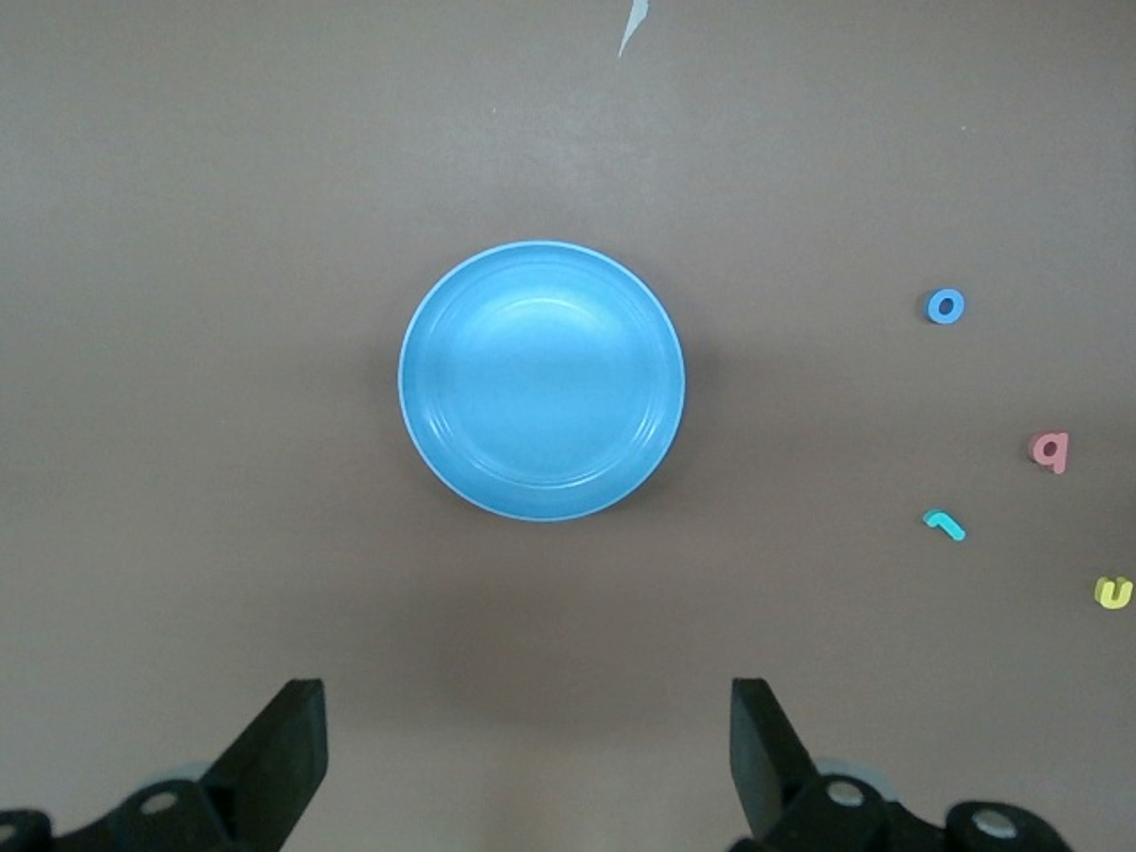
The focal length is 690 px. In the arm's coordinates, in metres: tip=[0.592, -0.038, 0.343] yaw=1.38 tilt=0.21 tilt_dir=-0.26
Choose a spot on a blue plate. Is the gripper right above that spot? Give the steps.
Blue plate: at (542, 382)
Spot straight below the gripper: (564, 377)
Error right in the picture ~ -0.016 m
Error up in the picture ~ -0.003 m
Picture right, in the arm's axes = (cos(yaw), sin(yaw)) = (cos(1.38), sin(1.38)) = (0.190, 0.982)
Picture up, in the arm's axes = (-sin(yaw), cos(yaw)) = (-0.982, 0.190)
Move = error right * picture right + error up * picture up = -0.016 * (0.190, 0.982) + (-0.003) * (-0.982, 0.190) = (0.000, -0.016) m
Target = tip + move = (0.592, -0.038) + (0.000, -0.016) = (0.592, -0.054) m
Length of the move = sqrt(0.000**2 + (-0.016)**2) = 0.016 m
Lined up (within 0.02 m)? 0.016 < 0.02, so yes
